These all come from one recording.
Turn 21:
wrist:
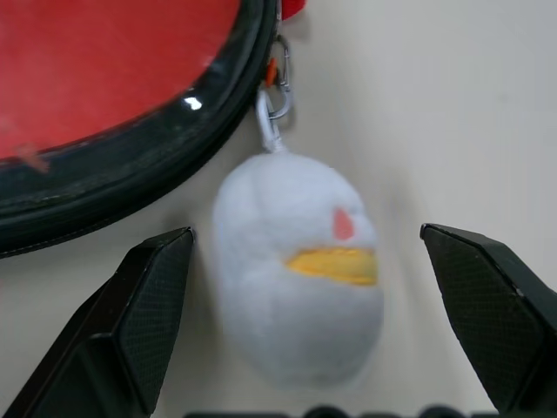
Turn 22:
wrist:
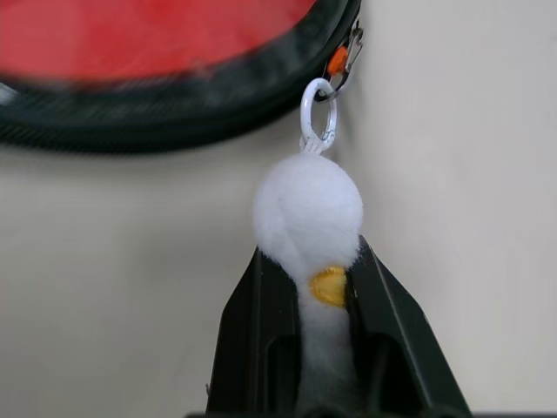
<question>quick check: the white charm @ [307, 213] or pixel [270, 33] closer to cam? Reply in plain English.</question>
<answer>Of pixel [270, 33] and the white charm @ [307, 213], the one nearer the lens is the white charm @ [307, 213].</answer>
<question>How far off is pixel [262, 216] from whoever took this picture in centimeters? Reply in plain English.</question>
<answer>Seen from the camera, pixel [262, 216] lies at a depth of 7.7 cm.</answer>
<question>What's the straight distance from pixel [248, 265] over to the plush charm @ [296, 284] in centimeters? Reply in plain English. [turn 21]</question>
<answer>The Euclidean distance from pixel [248, 265] to the plush charm @ [296, 284] measures 1.2 cm.</answer>
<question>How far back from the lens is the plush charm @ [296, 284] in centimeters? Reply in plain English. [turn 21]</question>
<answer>The image puts the plush charm @ [296, 284] at a depth of 7.5 cm.</answer>
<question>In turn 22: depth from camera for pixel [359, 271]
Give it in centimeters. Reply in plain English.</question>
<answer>The camera sees pixel [359, 271] at a depth of 6.9 cm.</answer>
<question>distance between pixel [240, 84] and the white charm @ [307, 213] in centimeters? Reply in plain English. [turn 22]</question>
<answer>Between pixel [240, 84] and the white charm @ [307, 213], the distance is 6.6 cm.</answer>
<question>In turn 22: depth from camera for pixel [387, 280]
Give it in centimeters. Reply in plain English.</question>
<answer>Looking through the camera, pixel [387, 280] is about 6.9 cm away.</answer>
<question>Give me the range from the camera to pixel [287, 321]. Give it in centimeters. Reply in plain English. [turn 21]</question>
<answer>Along the camera's viewing axis, pixel [287, 321] is 7.3 cm out.</answer>
